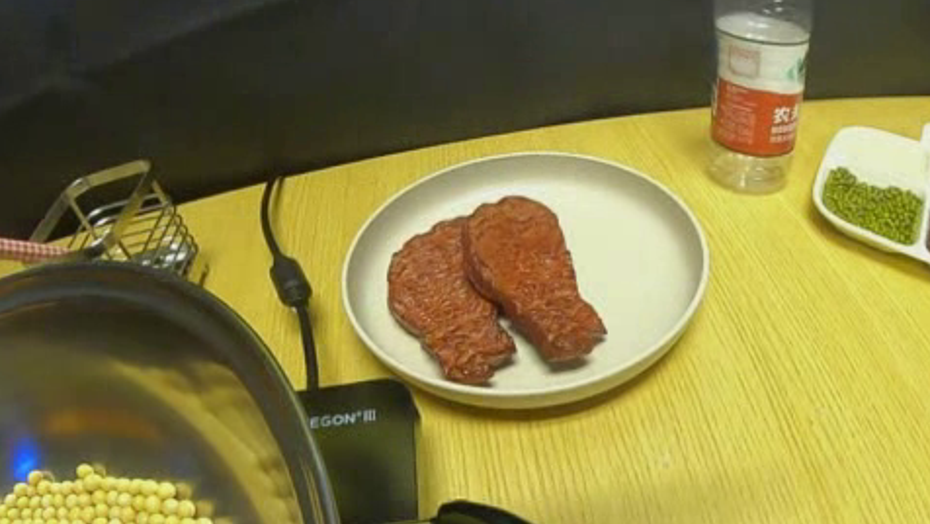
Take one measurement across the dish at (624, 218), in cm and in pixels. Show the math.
Actual size ≈ 20.7 cm
Opposite edges: (342, 281), (706, 281)
Apparent size = 706 - 342 = 364 px
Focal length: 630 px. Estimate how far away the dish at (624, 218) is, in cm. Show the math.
Depth = focal length × actual size / apparent size = 630 × 20.7 / 364 = 35.8 cm
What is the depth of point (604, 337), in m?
0.33
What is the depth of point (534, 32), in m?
0.42
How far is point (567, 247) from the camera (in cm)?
36.5
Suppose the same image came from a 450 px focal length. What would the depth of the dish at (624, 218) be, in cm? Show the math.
Depth = focal length × actual size / apparent size = 450 × 20.7 / 364 = 25.6 cm
